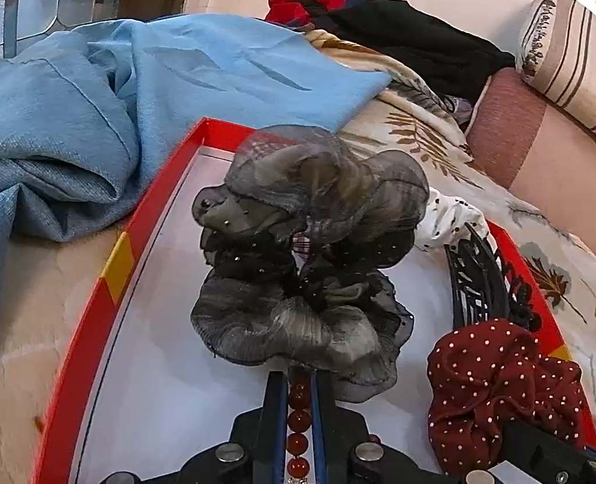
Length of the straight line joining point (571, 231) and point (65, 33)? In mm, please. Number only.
843
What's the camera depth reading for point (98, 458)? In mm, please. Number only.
91
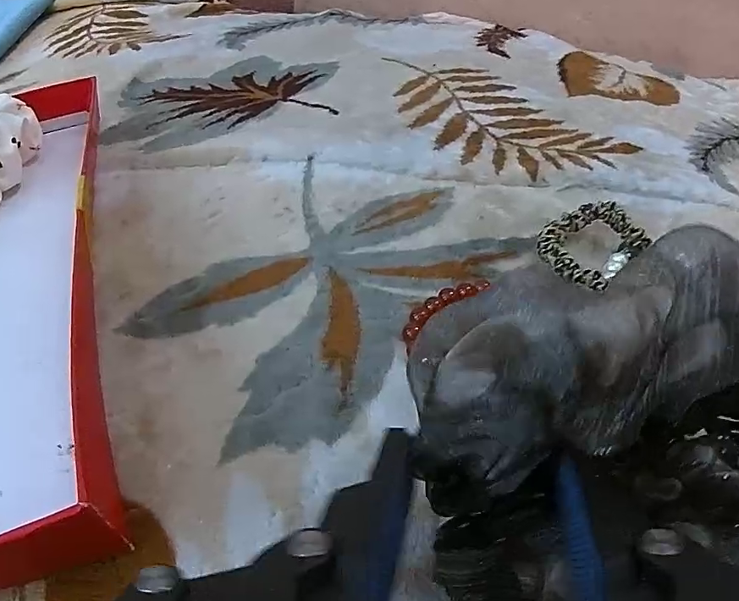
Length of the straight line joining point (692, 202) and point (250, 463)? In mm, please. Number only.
281
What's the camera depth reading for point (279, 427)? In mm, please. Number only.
153
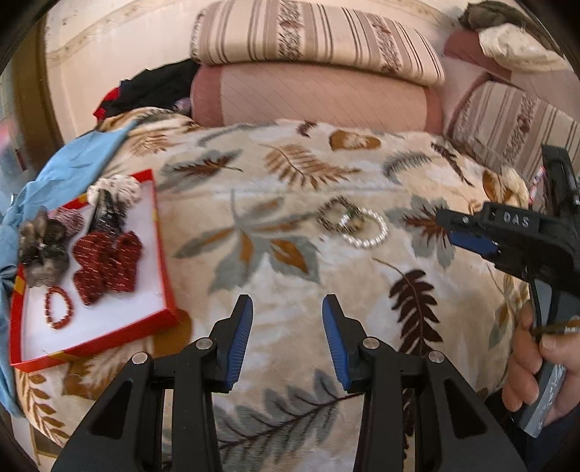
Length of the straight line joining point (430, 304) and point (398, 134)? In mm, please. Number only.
549
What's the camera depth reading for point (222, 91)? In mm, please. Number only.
482
